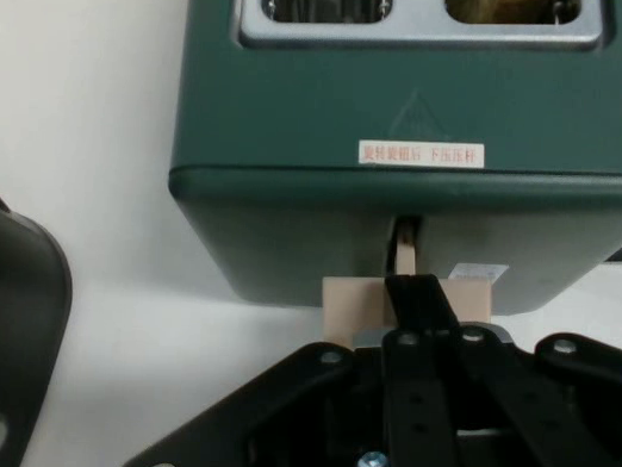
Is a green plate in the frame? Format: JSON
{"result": false}
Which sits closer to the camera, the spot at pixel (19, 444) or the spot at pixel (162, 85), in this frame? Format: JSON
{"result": "spot at pixel (19, 444)"}
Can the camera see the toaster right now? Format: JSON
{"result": true}
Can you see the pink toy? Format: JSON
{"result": false}
